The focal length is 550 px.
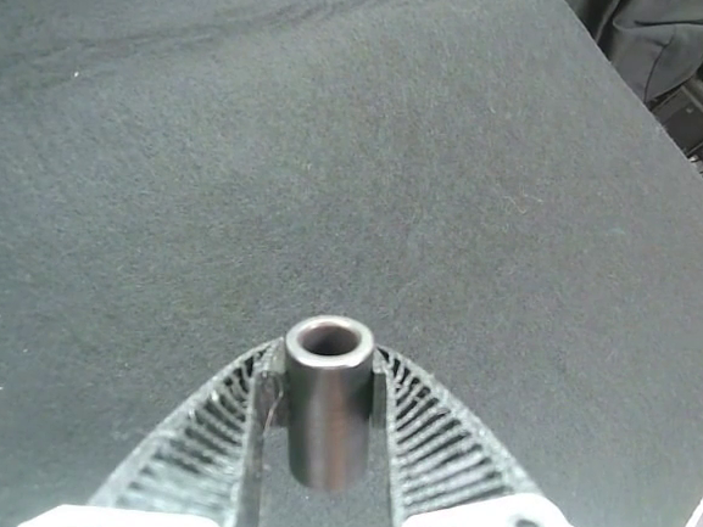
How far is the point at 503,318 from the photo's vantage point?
275 millimetres

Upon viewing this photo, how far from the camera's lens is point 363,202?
0.899 feet

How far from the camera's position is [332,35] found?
12.57 inches

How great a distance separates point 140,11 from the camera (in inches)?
10.70

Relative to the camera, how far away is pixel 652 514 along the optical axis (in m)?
0.257

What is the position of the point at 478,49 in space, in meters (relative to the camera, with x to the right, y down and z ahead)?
(0.084, -0.143, 0.371)

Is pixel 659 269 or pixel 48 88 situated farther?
pixel 659 269

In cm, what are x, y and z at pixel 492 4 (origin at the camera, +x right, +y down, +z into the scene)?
(10.2, -18.8, 40.4)

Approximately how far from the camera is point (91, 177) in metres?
0.226

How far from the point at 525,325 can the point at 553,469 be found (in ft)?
0.222

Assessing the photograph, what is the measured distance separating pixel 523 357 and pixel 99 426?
0.614 feet

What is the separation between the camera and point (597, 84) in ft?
1.351

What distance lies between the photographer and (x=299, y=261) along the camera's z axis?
0.806ft

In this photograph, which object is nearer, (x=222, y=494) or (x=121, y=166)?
(x=222, y=494)

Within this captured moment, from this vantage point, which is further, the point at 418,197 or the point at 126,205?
the point at 418,197

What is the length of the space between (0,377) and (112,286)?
48 mm

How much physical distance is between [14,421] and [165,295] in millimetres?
66

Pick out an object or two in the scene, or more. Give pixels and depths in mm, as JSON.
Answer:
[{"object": "dark sleeve", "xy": [328, 420], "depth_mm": 120}]
